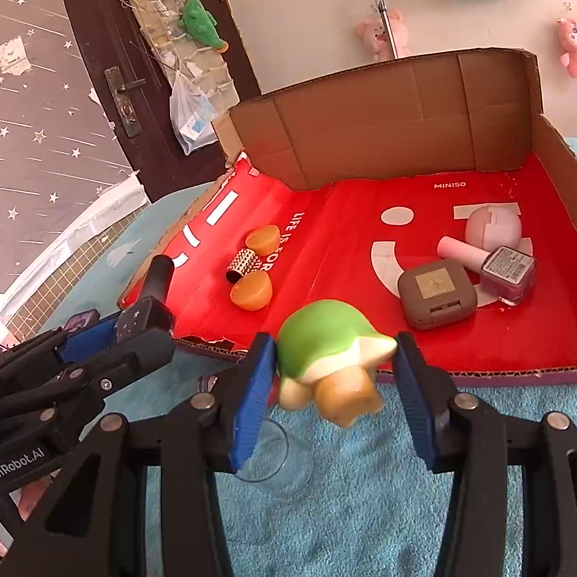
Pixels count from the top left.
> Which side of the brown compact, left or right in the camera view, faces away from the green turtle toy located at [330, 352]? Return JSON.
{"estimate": "right"}
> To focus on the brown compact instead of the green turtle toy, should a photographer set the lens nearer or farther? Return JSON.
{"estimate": "farther"}
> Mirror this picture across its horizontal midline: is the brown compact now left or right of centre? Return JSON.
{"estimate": "right"}
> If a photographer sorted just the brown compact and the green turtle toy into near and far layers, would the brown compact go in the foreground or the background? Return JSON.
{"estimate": "the background"}
